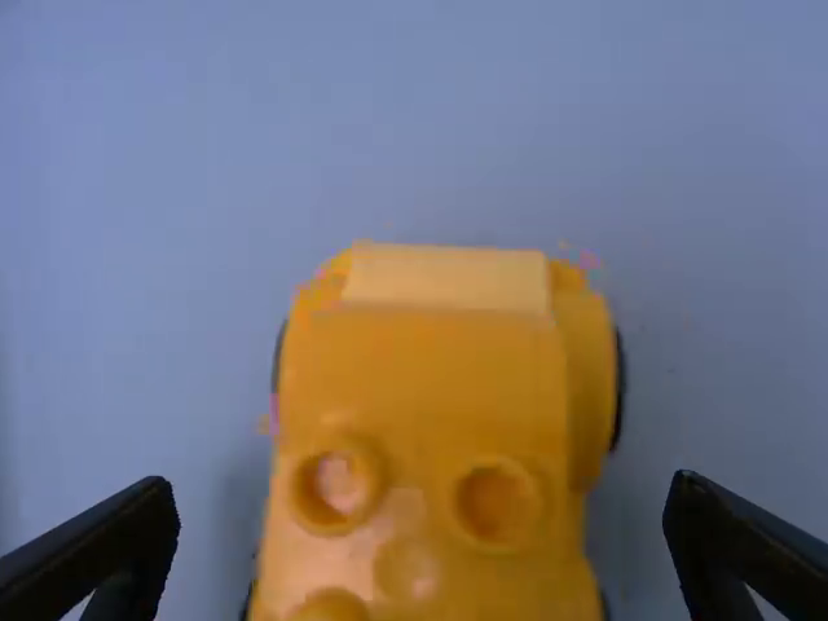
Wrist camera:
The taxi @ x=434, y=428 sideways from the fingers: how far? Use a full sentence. To line the gripper up with the taxi @ x=434, y=428, it needs to move 2 millimetres to the right.
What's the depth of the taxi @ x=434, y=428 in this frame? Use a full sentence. The distance from the camera to the taxi @ x=434, y=428 is 69 millimetres.
